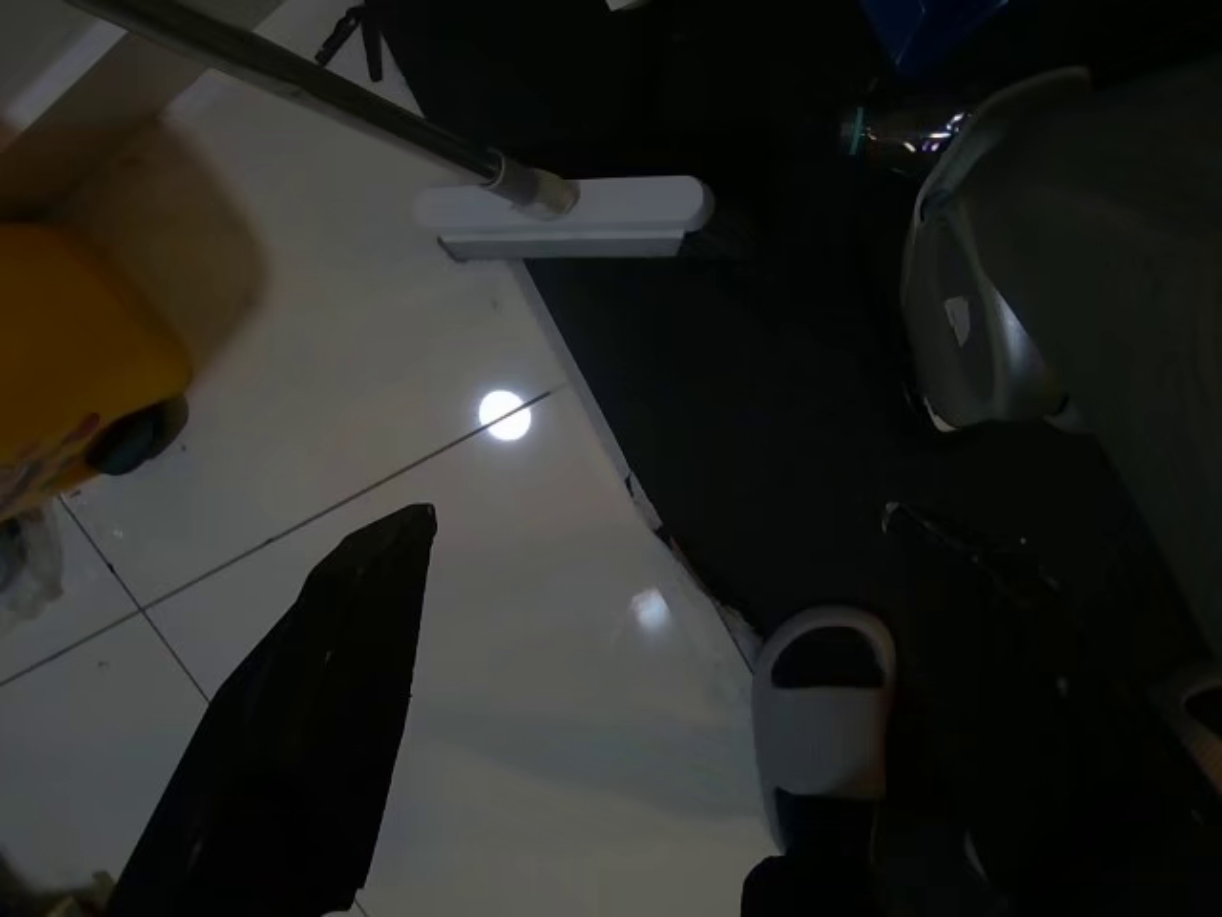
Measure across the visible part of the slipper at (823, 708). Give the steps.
Physical span ≈ 13.5 cm
Opposite edges: (823, 608), (823, 795)
Span in the image = 795 − 608 = 187 px
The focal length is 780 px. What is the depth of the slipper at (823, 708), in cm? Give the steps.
Distance from the camera = focal length × physical span / span in the image = 780 × 13.5 / 187 = 56.3 cm
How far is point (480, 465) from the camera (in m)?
0.66
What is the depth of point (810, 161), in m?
0.53
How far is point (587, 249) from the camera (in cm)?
51.4
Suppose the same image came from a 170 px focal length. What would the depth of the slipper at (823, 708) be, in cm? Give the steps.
Distance from the camera = focal length × physical span / span in the image = 170 × 13.5 / 187 = 12.3 cm
